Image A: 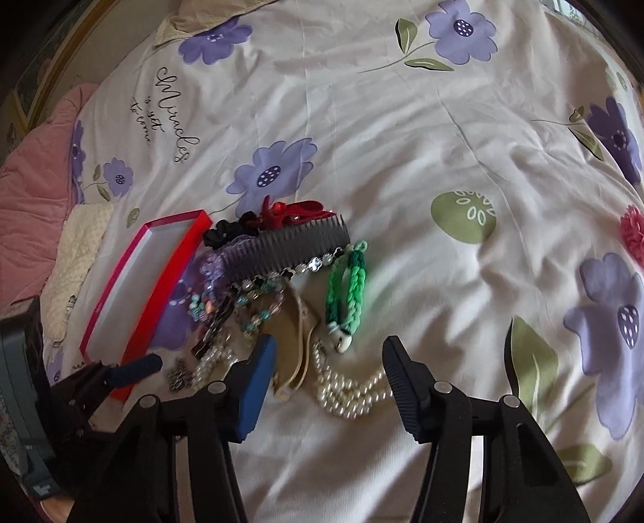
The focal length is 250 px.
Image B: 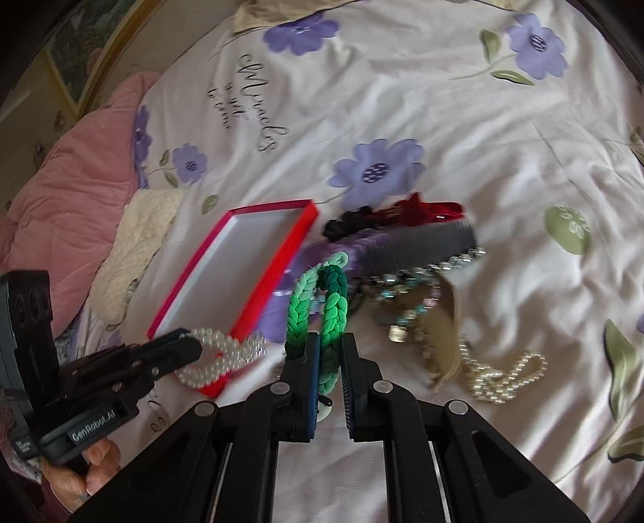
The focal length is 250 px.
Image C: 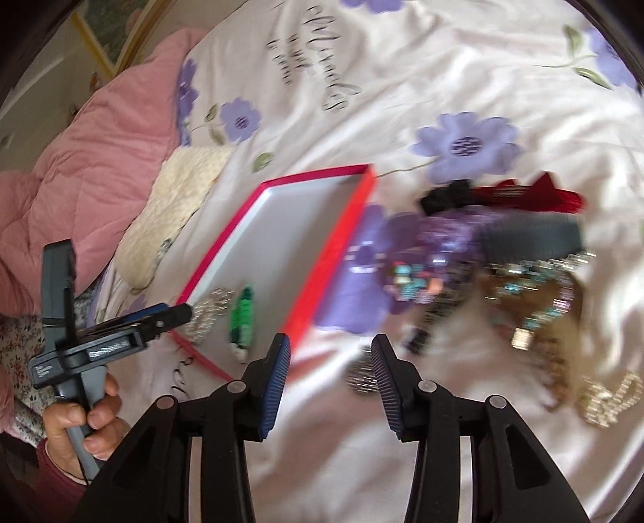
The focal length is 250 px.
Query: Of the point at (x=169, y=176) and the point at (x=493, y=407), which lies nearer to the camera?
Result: point at (x=493, y=407)
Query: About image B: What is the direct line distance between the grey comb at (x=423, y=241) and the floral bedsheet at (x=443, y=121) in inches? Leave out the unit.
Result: 11.1
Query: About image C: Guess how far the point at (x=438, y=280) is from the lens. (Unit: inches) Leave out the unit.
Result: 7.4
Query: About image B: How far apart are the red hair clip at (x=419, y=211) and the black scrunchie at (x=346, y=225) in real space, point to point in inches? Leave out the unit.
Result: 3.9
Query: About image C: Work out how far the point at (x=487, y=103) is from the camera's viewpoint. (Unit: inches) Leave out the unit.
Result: 10.0
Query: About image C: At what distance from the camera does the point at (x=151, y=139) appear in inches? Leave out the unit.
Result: 20.6
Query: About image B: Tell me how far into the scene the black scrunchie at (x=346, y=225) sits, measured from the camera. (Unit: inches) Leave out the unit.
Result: 11.0
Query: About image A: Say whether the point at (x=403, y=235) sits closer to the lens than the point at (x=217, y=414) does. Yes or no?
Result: no
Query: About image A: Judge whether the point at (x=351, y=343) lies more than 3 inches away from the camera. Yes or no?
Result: yes
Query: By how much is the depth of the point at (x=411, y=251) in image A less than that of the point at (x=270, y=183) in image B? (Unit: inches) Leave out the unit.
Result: 9.9
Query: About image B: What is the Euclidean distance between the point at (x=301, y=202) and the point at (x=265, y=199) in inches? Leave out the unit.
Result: 4.8
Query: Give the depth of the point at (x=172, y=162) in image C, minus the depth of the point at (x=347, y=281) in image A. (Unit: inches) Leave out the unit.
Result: 15.3
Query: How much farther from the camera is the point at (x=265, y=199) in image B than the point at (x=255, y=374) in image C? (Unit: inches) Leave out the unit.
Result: 13.9
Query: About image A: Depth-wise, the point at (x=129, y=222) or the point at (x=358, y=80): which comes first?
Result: point at (x=358, y=80)
